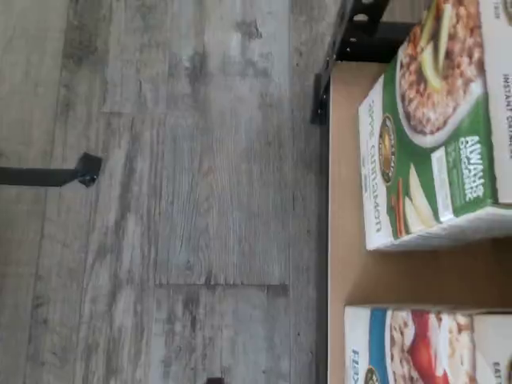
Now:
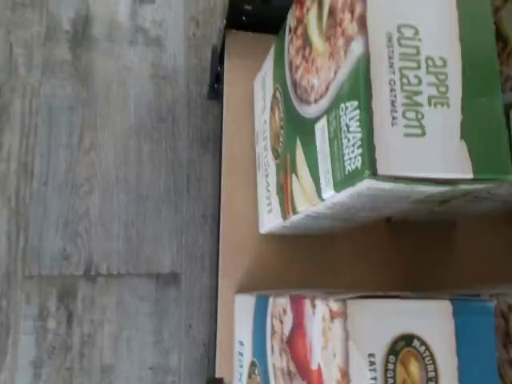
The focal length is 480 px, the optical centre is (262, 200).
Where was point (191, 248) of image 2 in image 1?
[298, 261]
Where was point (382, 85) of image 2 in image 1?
[500, 121]
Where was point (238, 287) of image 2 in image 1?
[346, 300]
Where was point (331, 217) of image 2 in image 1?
[444, 236]
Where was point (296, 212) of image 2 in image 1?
[409, 232]
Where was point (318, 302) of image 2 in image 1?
[443, 316]
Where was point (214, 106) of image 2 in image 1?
[316, 130]
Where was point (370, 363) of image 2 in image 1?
[496, 370]
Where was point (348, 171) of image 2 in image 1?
[469, 199]
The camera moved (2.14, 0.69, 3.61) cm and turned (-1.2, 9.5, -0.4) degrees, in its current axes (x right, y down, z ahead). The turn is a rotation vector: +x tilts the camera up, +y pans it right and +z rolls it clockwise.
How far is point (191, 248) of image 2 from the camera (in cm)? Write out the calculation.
Same point in image 1: (298, 261)
Lens distortion: small
Corrected for the turn = (298, 261) rotated by (1.2, -9.5, 0.4) degrees = (218, 251)
Shift in x = 218 − 191 = 27 px
Pixels from centre = 218 − 262 = -44 px
Depth = (focal length × move right − pixels from centre × move ahead) ÷ shift = (480 × 2.14 − (-44) × 3.61) ÷ 27 = (1027.2 − (-158.84)) ÷ 27 = 1186.04 ÷ 27 = 43.9 cm
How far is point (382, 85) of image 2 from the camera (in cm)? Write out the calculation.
Same point in image 1: (500, 121)
Lens distortion: small
Corrected for the turn = (500, 121) rotated by (1.2, -9.5, 0.4) degrees = (409, 117)
Shift in y = 117 − 85 = 32 px
Pixels from centre = 117 − 200 = -83 px
Depth = (focal length × move down − pixels from centre × move ahead) ÷ shift = (480 × 0.69 − (-83) × 3.61) ÷ 32 = (331.2 − (-299.63)) ÷ 32 = 630.83 ÷ 32 = 19.7 cm
